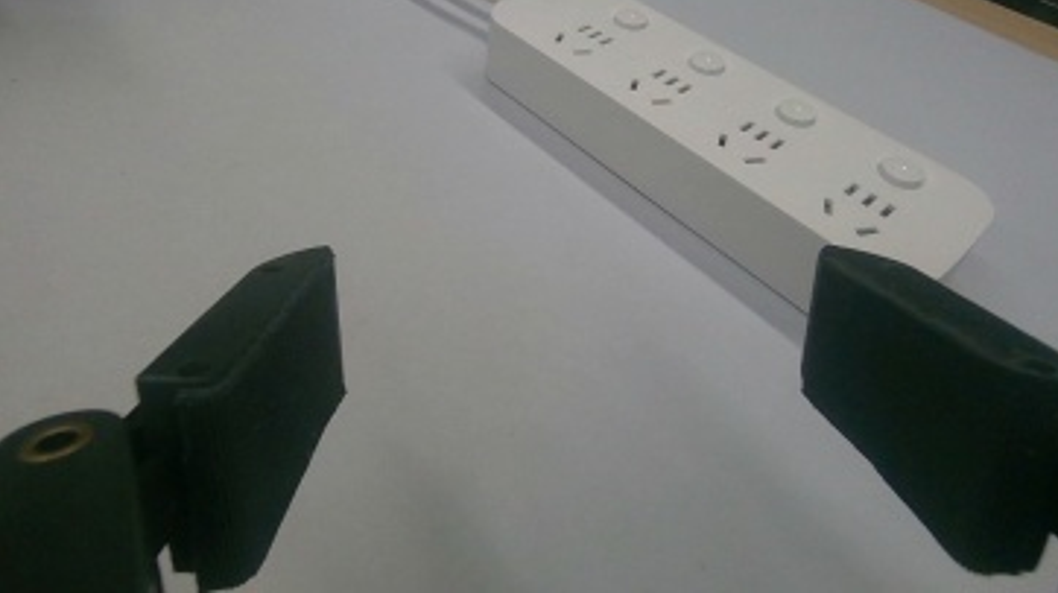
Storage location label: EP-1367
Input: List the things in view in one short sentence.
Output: A white power strip with a cord lies on a pale surface, with two dark gripper jaws in front.
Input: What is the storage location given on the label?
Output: EP-1367
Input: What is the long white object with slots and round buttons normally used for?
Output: Supplying power to several plugs
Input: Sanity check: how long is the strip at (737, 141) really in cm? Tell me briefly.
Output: Maybe 18.6 cm.
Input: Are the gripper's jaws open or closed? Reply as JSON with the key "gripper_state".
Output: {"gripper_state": "open"}
